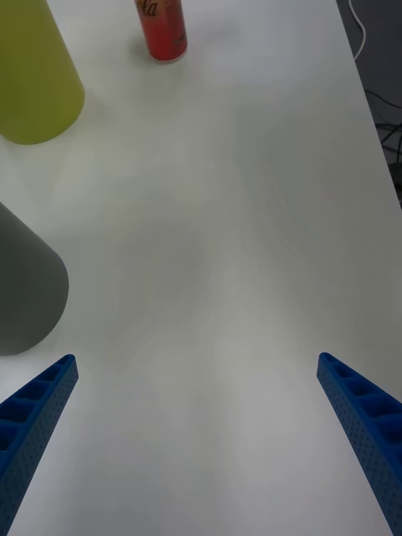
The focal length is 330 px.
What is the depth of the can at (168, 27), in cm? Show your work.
Physical size ~ 5.9 cm
Edge pixels: (144, 32), (184, 25)
Apparent size = sqrt((184 - 144)**2 + (32 - 25)**2) = 41 px
Distance = focal length * physical size / apparent size = 330 * 5.9 / 41 = 47.5 cm
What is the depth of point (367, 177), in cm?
41.1
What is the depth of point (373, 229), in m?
0.390
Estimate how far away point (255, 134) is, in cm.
45.3
